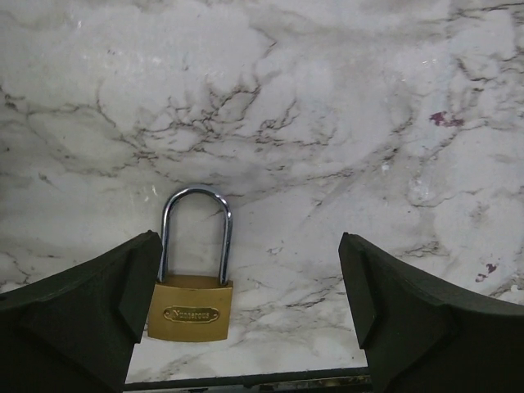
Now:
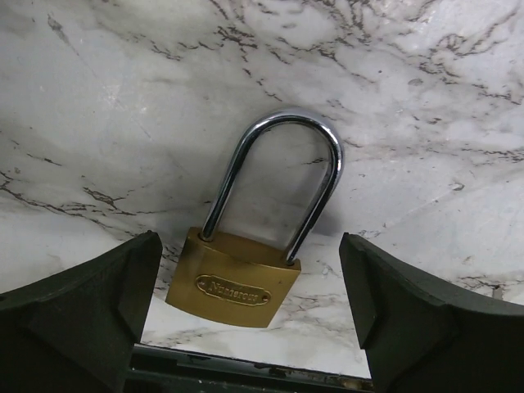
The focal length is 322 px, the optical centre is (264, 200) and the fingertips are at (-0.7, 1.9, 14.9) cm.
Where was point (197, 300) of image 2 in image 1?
[169, 328]
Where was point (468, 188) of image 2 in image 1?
[325, 202]
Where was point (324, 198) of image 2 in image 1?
[228, 234]
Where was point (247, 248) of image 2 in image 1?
[193, 281]
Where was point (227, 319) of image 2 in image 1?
[195, 338]
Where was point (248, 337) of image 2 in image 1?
[222, 355]
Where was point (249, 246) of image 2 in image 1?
[194, 280]
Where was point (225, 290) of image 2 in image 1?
[184, 314]
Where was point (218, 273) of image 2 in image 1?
[176, 303]
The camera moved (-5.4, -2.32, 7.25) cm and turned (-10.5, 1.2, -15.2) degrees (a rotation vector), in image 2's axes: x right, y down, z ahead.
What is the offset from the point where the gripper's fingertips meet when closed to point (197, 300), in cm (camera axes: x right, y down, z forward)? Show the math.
Same point in image 1: (169, 328)
Lens distortion: small
With the camera's turn undone = (169, 328) rotated by (10.5, -1.2, 15.2) degrees = (145, 236)
Shift in y = 236 - 300 = -64 px
Pixels from centre = 236 - 200 = 36 px
Depth = (focal length * move down - pixels from centre * move ahead) / shift = (322 * (-2.32) - 36 * 7.25) / (-64) = (-747.04 - 261) / (-64) = -1008.04 / (-64) = 15.8 cm
Right of the camera = (x - centre x) * depth / focal length = (197 - 264) * 15.8 / 322 = -3.3 cm
Down from the camera = (y - centre y) * depth / focal length = (300 - 200) * 15.8 / 322 = 4.9 cm
Offset = (right, down, depth) - fingertips = (-3.3, 4.9, 15.8) - (-0.7, 1.9, 14.9) = (-2.6, 3.0, 0.9) cm
Between the fingers? no
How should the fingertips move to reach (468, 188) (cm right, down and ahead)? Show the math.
Same point in image 1: (325, 202)
Lens distortion: small
With the camera's turn undone = (325, 202) rotated by (10.5, -1.2, 15.2) degrees = (324, 159)
Shift in x = 324 - 468 = -144 px
Pixels from centre = 324 - 264 = 60 px
Depth = (focal length * move right - pixels from centre * move ahead) / shift = (322 * (-5.4) - 60 * 7.25) / (-144) = (-1738.8 - 435) / (-144) = -2173.8 / (-144) = 15.1 cm
Right of the camera = (x - centre x) * depth / focal length = (468 - 264) * 15.1 / 322 = 9.6 cm
Down from the camera = (y - centre y) * depth / focal length = (188 - 200) * 15.1 / 322 = -0.6 cm
Offset = (right, down, depth) - fingertips = (9.6, -0.6, 15.1) - (-0.7, 1.9, 14.9) = (10.3, -2.5, 0.2) cm
Between the fingers? no
